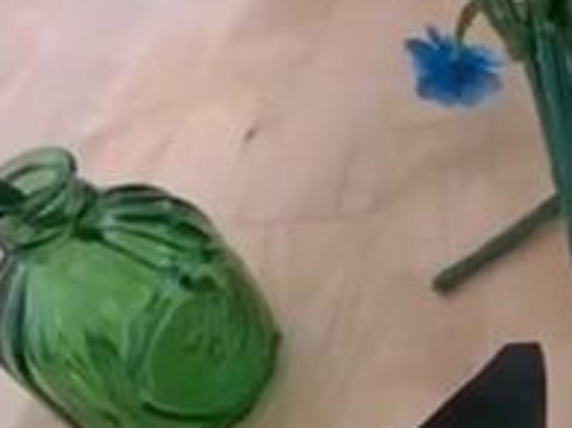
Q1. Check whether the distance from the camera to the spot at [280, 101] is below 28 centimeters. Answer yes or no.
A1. no

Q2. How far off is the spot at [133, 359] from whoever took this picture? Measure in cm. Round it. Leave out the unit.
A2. 25

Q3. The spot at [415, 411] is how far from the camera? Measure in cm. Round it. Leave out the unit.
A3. 25

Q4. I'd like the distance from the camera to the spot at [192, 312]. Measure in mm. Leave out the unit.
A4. 259

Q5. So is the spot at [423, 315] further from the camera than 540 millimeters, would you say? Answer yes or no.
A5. no

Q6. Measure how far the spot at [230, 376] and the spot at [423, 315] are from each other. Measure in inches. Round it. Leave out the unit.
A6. 2

